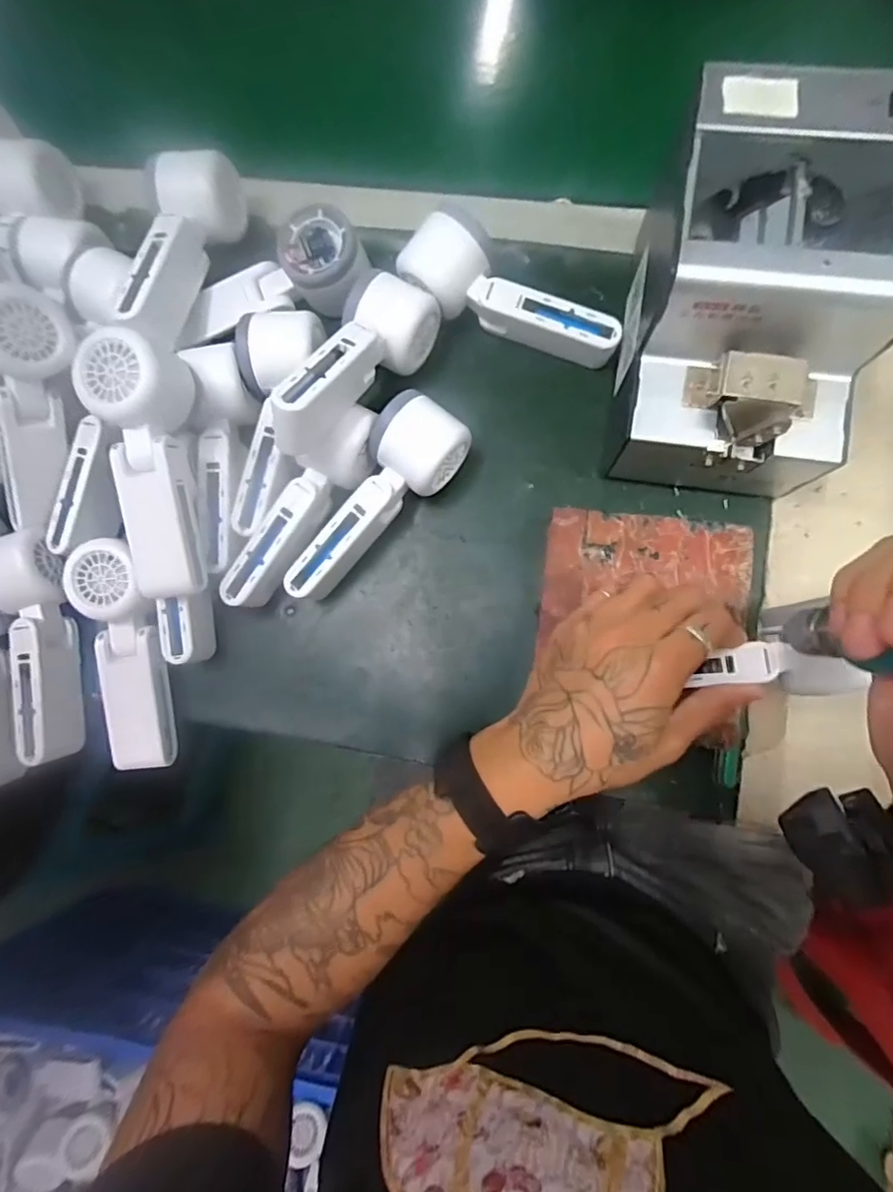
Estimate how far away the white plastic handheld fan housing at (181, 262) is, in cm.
40.0
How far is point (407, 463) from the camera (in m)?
0.375
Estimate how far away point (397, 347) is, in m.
0.356
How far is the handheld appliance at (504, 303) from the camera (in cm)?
40.3
